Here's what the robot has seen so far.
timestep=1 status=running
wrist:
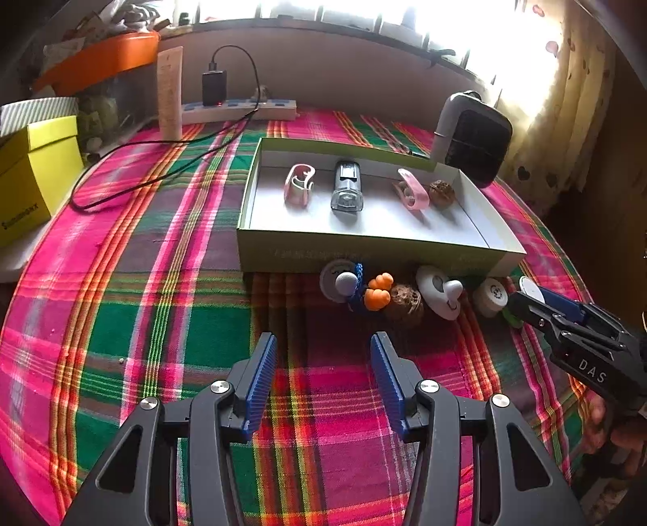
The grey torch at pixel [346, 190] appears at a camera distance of 196 mm.
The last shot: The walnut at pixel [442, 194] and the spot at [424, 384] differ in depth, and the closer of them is the spot at [424, 384].
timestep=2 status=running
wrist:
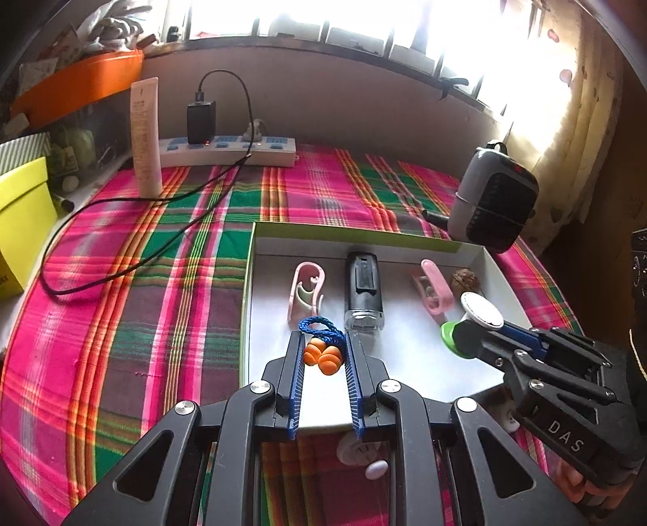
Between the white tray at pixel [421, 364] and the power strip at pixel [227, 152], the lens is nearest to the white tray.
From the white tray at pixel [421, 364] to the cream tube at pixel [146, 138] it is 341 mm.
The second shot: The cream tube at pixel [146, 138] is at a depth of 189 mm.
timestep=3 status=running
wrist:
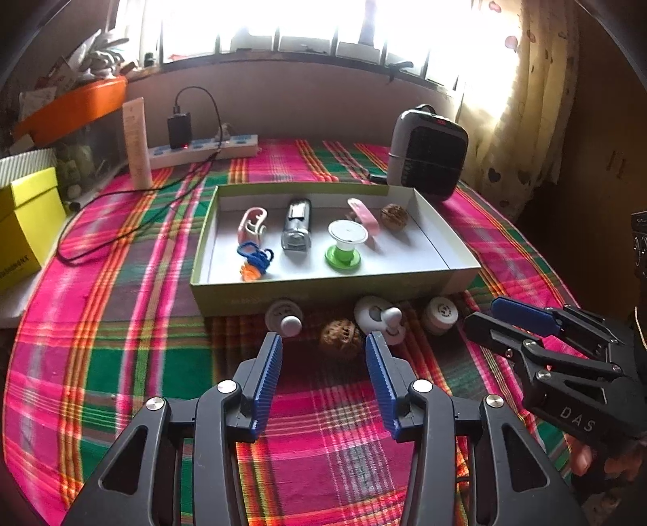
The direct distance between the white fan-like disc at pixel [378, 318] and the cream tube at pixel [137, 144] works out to 380 mm.
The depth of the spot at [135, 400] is 115 mm.
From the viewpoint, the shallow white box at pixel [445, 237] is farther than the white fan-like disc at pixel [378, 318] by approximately 83 mm.
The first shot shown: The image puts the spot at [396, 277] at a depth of 172 mm.
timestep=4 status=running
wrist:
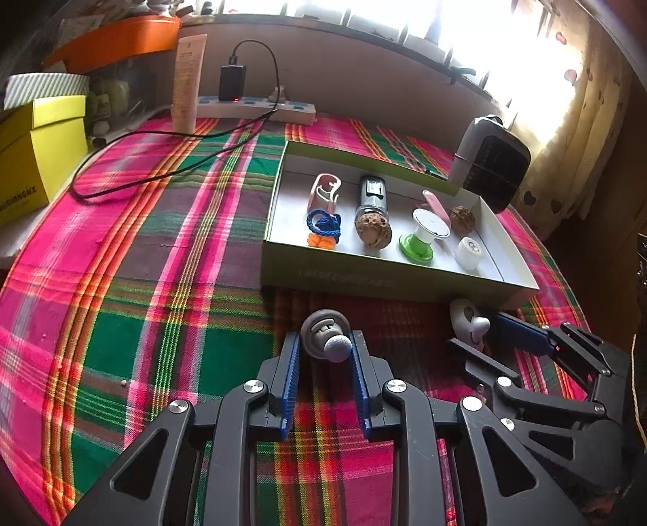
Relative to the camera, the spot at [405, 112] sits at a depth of 498 mm.
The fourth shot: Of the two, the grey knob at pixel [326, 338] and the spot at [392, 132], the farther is the spot at [392, 132].
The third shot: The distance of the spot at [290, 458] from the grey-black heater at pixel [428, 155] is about 365 mm.
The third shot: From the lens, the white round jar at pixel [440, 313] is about 176 mm away.
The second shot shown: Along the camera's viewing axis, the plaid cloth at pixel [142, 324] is 143 mm out.
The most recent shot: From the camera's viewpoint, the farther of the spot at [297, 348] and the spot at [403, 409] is the spot at [297, 348].
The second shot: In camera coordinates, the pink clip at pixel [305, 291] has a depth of 173 mm.
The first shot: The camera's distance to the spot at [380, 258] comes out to 155 mm.
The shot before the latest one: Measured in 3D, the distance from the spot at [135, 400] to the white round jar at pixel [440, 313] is 230 mm.
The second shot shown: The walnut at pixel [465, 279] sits 205 mm from the camera.
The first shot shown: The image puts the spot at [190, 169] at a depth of 227 mm.
